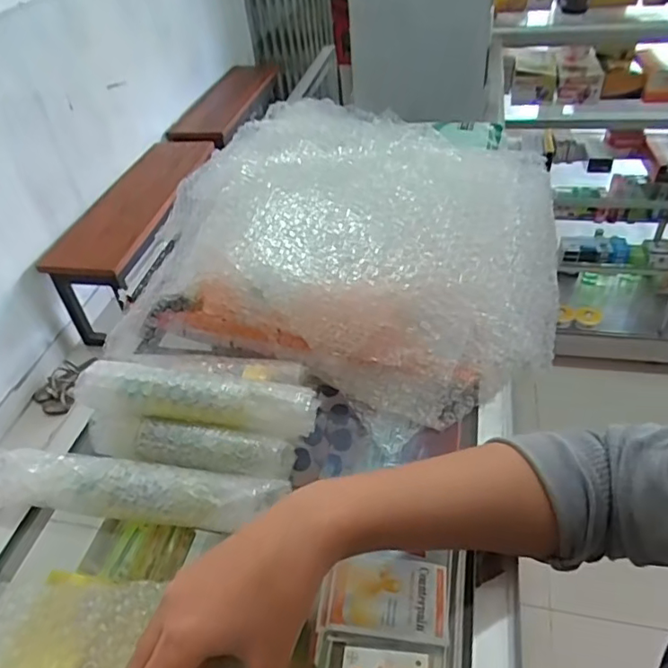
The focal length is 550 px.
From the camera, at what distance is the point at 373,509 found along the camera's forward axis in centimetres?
29.8

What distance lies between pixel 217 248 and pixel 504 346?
27.1 cm

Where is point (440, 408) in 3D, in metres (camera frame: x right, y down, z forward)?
(0.087, 0.062, 0.454)

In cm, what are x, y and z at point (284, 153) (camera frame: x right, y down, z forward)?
(-5.3, -19.2, 58.6)

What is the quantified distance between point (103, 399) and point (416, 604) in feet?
1.18

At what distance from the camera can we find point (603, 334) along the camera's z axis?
1744mm

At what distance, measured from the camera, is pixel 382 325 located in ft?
1.53

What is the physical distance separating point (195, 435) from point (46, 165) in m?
1.90

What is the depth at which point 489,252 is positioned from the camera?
500mm

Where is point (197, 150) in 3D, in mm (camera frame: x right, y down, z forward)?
(-551, -744, 2240)

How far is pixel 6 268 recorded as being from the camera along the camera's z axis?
1.82 meters

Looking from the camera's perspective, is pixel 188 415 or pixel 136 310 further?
pixel 136 310

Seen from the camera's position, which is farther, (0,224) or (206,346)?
(0,224)

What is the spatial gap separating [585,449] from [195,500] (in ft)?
0.89

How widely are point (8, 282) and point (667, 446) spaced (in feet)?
6.50

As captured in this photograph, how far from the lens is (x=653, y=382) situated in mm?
1746

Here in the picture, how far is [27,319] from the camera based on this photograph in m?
1.90

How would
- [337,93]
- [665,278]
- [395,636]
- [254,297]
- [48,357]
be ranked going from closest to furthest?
1. [254,297]
2. [395,636]
3. [337,93]
4. [665,278]
5. [48,357]

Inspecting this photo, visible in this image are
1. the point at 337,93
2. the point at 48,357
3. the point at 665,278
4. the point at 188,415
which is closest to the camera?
the point at 188,415

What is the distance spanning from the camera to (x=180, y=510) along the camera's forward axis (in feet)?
1.29

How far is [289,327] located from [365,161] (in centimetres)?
21.4

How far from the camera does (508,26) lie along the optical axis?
125.4cm

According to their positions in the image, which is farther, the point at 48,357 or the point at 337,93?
the point at 48,357
